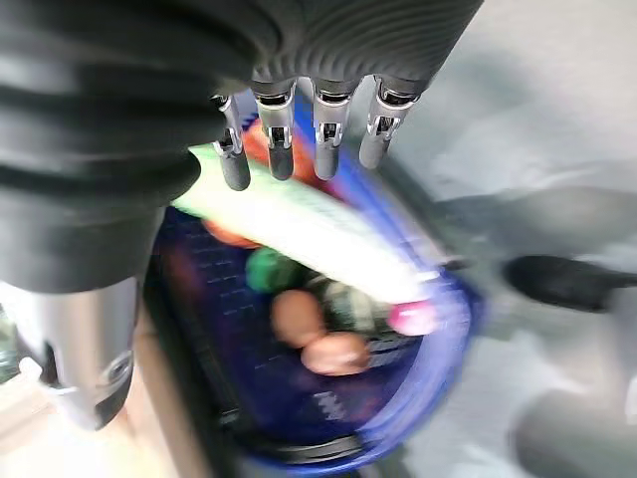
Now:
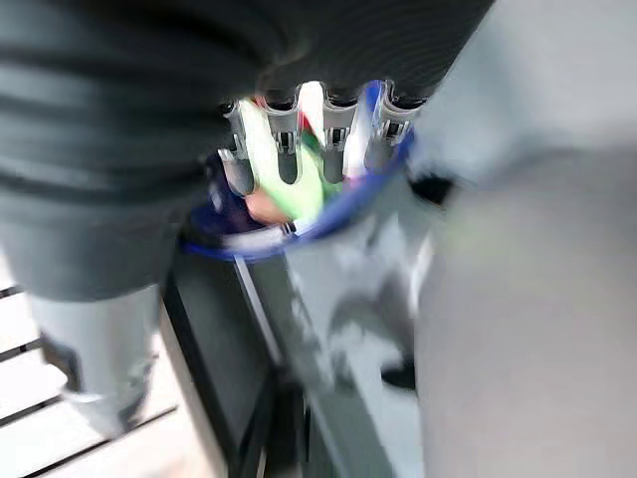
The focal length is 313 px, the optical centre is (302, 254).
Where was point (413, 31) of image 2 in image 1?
on the gripper
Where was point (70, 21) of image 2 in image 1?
on the gripper
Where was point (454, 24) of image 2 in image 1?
on the gripper
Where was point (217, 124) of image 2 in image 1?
on the gripper
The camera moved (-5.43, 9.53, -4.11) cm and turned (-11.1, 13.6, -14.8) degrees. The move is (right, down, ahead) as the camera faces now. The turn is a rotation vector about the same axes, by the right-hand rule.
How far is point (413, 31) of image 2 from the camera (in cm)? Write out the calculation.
Match in image 1: it moves with the camera, so can't triangulate
Depth by eye ≈ 7.7 cm
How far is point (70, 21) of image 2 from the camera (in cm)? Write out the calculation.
Match in image 1: it moves with the camera, so can't triangulate
Depth by eye ≈ 4.6 cm
